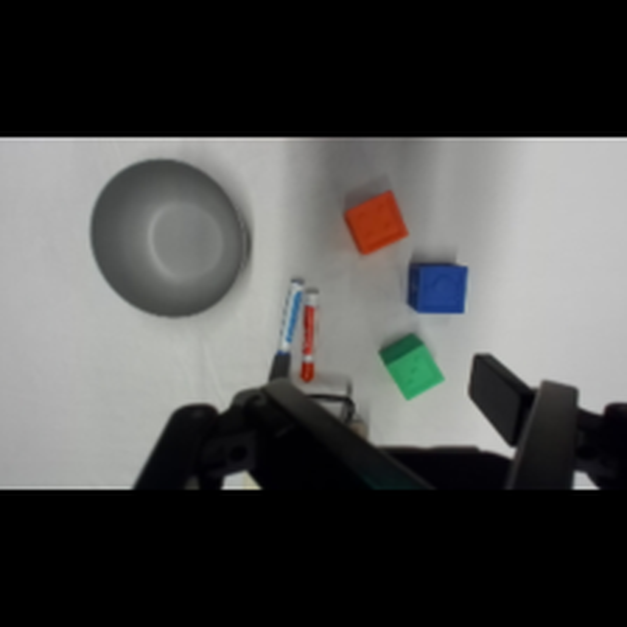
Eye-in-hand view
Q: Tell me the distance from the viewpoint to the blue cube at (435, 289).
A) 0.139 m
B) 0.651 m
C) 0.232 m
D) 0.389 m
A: D) 0.389 m
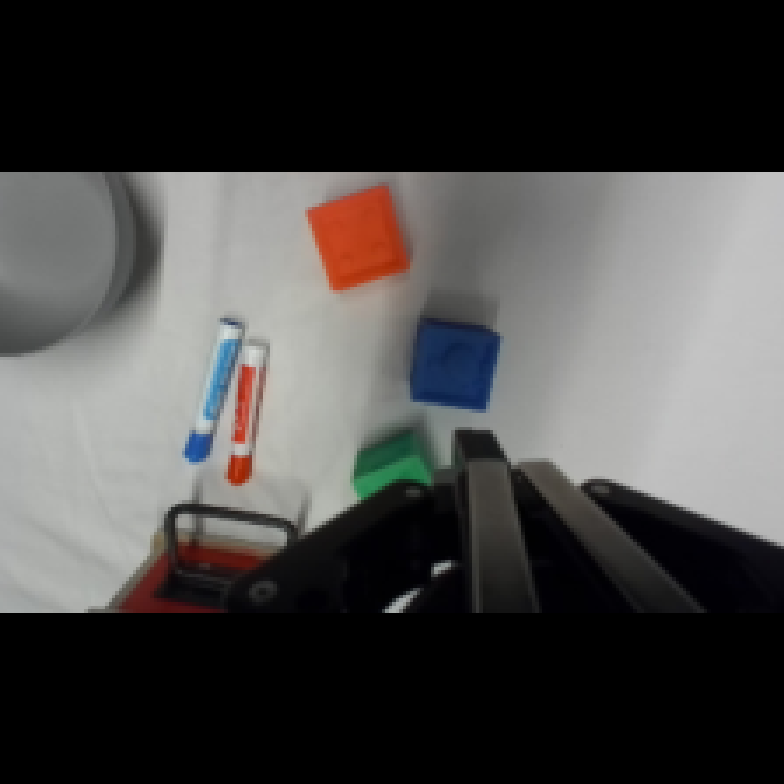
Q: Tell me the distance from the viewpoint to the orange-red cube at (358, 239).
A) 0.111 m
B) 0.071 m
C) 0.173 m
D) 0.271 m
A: D) 0.271 m
